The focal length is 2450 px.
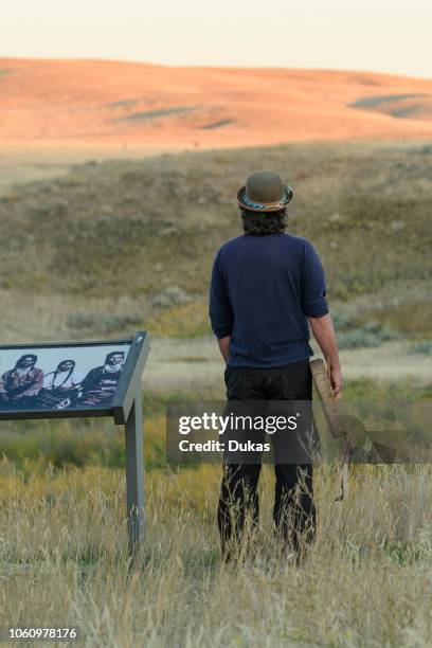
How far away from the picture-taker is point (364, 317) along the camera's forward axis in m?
72.7

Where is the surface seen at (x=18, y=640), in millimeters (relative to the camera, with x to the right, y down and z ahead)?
(-817, 1307, 10141)

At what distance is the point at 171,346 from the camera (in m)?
68.5

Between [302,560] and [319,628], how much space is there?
6.49ft

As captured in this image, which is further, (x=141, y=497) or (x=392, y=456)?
(x=392, y=456)

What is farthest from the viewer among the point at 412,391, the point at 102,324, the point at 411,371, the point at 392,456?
the point at 102,324

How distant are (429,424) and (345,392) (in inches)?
457

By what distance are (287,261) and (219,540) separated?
1.77 meters

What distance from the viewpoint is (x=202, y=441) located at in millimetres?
29094

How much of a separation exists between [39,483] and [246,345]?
8.88 metres

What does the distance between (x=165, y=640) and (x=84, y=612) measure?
0.44 meters

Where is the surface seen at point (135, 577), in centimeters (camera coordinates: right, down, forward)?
(-36, 112, 1081)

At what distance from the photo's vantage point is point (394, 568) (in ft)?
37.2

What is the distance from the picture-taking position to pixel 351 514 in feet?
45.6

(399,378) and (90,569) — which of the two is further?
(399,378)

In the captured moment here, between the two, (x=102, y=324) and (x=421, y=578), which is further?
(x=102, y=324)

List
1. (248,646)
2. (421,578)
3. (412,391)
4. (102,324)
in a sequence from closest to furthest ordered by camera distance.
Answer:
1. (248,646)
2. (421,578)
3. (412,391)
4. (102,324)

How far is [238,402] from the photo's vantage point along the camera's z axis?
12.2 meters

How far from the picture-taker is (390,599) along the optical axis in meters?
9.87

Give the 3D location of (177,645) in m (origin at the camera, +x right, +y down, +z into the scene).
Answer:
(-0.16, 1.37, 10.45)

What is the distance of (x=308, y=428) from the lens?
1228 centimetres

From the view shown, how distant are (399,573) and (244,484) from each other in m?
1.33

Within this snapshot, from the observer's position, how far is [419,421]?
93.1 feet
